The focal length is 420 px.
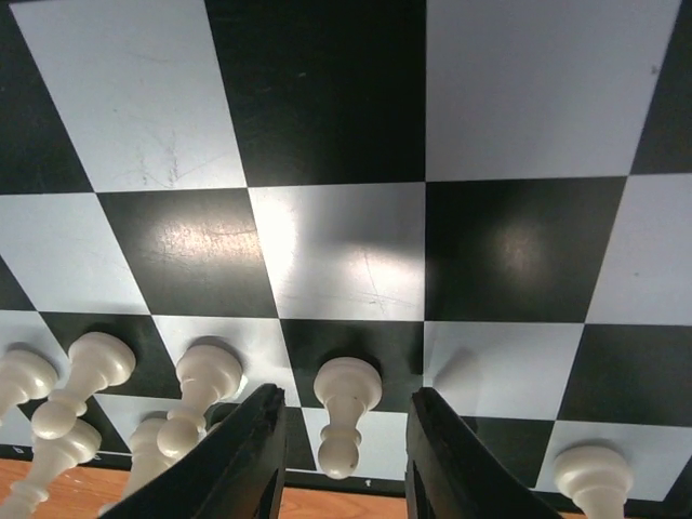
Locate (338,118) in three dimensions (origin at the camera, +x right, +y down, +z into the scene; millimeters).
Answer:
(-1, -22, 67)

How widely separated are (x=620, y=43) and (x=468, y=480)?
6.2cm

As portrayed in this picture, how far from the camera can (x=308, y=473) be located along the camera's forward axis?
13.0cm

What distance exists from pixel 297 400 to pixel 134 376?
45mm

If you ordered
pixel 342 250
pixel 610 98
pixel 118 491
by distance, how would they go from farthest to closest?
pixel 118 491 > pixel 342 250 > pixel 610 98

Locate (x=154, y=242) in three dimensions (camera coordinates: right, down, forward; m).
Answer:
(-0.039, -0.003, 0.087)

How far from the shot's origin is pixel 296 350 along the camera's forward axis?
0.325 ft

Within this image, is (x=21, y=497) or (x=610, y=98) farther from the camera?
(x=21, y=497)

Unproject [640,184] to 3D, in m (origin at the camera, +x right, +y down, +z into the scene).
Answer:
(0.047, -0.012, 0.066)

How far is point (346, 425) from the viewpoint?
87mm

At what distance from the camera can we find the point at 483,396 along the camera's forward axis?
0.099 metres

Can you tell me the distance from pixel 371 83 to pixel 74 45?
1.87 inches

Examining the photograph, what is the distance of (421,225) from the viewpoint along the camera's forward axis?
0.076m

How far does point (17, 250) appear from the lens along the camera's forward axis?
9.4 centimetres

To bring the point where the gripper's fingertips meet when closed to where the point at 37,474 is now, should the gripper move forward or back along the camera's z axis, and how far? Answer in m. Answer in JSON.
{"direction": "forward", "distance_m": 0.026}

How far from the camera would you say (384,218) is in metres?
0.076

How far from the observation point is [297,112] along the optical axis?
67 millimetres

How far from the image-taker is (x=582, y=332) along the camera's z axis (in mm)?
85

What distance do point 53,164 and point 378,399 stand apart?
3.26 inches

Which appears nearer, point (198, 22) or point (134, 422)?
point (198, 22)

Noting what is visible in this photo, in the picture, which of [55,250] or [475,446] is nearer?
[475,446]

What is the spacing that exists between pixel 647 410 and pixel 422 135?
83 millimetres

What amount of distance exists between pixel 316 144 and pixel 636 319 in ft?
0.228

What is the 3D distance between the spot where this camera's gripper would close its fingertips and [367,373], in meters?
0.007

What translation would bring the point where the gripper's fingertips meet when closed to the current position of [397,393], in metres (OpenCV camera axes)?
(0.011, 0.000, 0.007)

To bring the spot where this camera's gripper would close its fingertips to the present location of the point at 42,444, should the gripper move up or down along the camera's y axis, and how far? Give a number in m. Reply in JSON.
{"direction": "down", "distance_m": 0.024}

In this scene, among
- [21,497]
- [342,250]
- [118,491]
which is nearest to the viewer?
[342,250]
